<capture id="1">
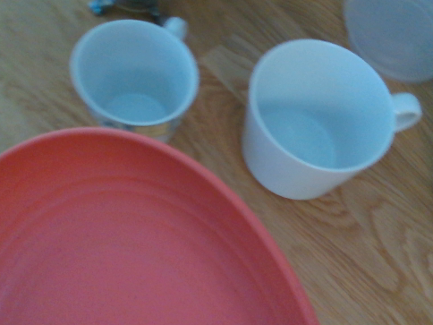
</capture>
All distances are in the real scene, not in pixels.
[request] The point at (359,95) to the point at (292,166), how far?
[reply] ~8.1 cm
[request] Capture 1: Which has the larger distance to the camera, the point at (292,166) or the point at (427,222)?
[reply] the point at (427,222)
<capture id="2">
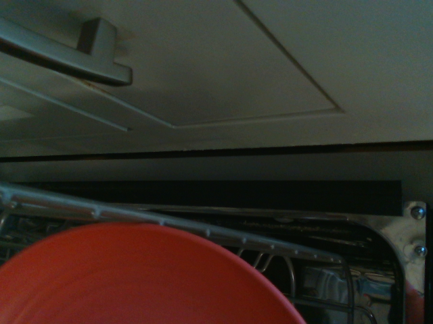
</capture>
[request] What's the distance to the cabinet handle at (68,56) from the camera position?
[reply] ~15.1 cm
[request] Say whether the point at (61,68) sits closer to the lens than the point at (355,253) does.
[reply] yes
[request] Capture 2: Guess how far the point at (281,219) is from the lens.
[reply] ~36.1 cm
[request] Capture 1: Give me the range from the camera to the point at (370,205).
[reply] ~42.3 cm
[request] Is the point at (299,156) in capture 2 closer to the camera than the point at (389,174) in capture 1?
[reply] yes
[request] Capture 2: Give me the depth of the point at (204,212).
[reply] ~39.5 cm
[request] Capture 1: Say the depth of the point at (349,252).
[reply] ~40.2 cm
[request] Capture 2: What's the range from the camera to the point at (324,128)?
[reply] ~26.1 cm
